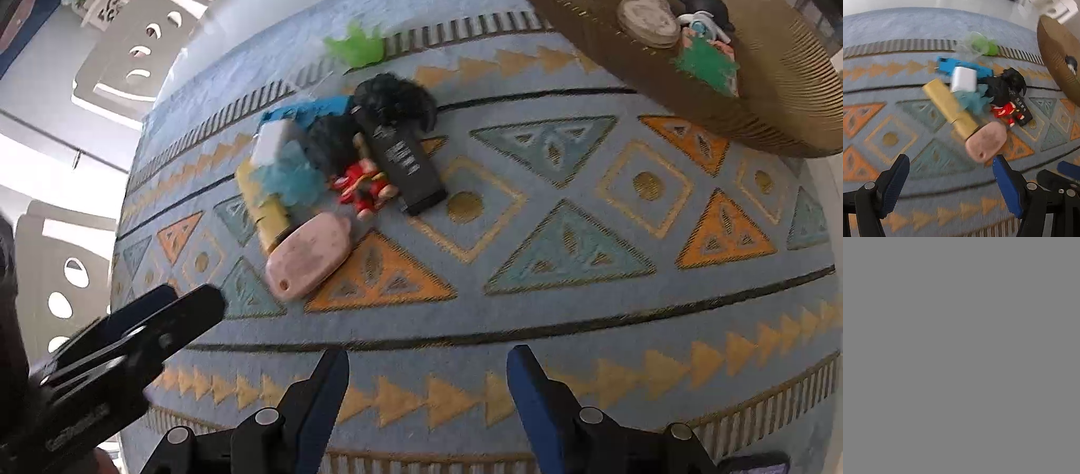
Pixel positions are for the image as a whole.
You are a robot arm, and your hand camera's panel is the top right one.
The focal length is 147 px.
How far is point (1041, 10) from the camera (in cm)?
46.8
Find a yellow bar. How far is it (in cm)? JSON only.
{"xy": [951, 107], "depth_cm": 16.7}
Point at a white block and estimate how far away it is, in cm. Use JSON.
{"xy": [963, 79], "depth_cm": 16.7}
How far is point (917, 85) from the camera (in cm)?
18.0
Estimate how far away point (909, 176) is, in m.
0.146
